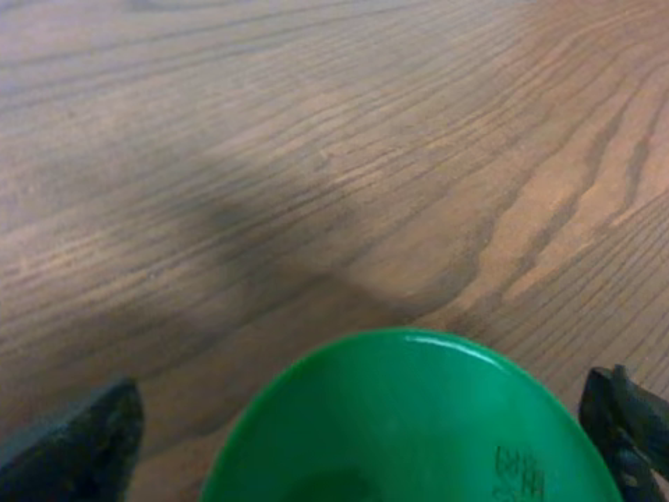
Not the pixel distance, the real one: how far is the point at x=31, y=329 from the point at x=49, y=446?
0.113m
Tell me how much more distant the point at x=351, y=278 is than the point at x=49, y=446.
It's 0.116m deeper.
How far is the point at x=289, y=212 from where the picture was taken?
0.200m, roughly.
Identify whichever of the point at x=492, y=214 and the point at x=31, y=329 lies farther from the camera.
I think the point at x=492, y=214.
